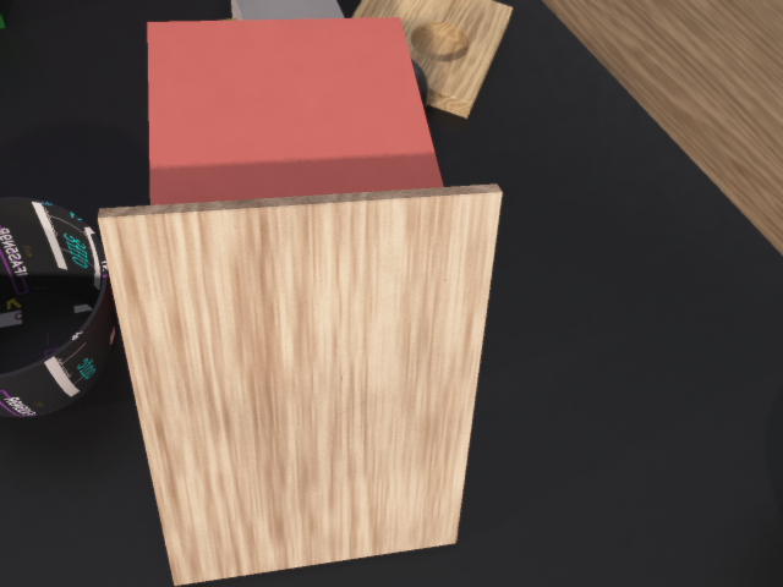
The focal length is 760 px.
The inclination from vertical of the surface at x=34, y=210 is 1°.
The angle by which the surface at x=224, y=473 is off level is 65°.
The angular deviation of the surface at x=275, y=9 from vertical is 90°.
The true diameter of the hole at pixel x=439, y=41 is 36mm.
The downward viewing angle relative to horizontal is 58°.
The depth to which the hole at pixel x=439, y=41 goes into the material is 11mm.
